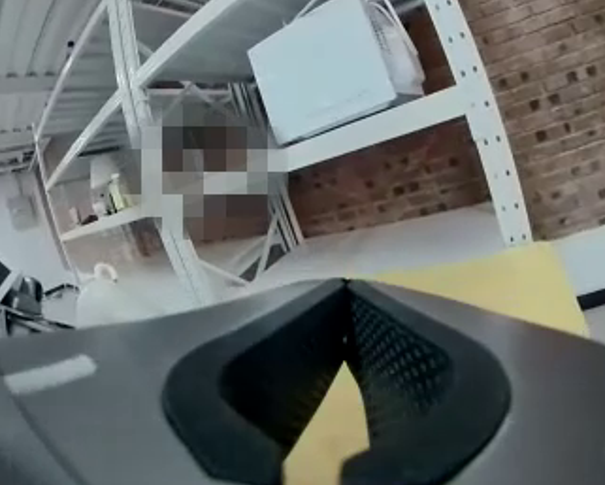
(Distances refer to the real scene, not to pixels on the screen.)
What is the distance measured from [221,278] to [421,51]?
1.14 meters

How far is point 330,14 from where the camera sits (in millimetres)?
412

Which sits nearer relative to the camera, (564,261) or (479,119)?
(479,119)

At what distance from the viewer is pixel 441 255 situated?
759 millimetres

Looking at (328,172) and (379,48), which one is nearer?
(379,48)

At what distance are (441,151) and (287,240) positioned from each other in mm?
839

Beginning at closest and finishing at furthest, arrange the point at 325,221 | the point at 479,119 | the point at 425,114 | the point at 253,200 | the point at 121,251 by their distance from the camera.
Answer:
the point at 479,119, the point at 425,114, the point at 325,221, the point at 253,200, the point at 121,251

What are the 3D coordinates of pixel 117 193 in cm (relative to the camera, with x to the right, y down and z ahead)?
(-85.0, -17.1, 122.7)

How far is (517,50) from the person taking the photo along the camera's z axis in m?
0.65

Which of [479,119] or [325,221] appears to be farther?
[325,221]

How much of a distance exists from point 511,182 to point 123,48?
119.2 cm

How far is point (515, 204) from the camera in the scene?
15.48 inches

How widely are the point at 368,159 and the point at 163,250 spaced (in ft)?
6.34

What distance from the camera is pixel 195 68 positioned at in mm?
830

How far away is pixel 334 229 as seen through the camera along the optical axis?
4.542 ft

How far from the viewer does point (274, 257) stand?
140.5cm

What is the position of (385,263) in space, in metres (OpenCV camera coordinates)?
(0.252, 0.071, 0.882)

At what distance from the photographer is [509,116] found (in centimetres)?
77.8

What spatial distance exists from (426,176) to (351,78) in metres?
0.72

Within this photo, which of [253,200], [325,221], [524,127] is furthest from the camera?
[253,200]

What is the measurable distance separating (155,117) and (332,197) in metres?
0.81

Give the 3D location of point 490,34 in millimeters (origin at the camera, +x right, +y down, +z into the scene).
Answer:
(664, -689, 671)

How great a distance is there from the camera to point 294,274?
3.597 ft
